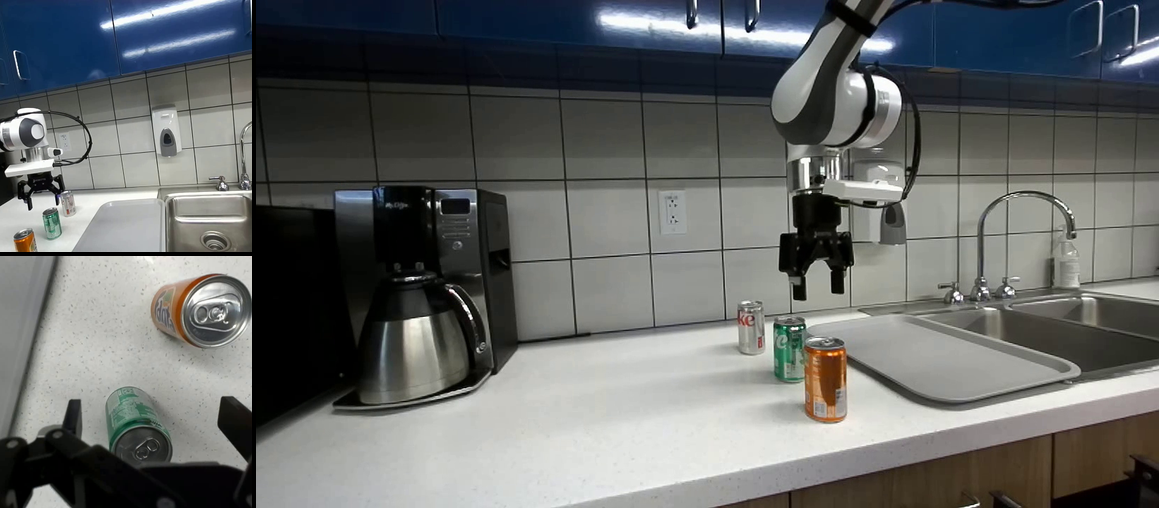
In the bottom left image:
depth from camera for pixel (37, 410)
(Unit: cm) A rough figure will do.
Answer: Looks like 31 cm.
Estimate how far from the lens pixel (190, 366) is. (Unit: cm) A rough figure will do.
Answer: About 32 cm.
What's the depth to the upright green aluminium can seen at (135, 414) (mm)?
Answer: The upright green aluminium can seen at (135, 414) sits about 236 mm away.
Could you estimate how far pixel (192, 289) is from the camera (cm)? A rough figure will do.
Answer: I'd say 19 cm.
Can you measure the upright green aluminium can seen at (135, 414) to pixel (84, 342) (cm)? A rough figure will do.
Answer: Looks like 11 cm.
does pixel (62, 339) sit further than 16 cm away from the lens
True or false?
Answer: true
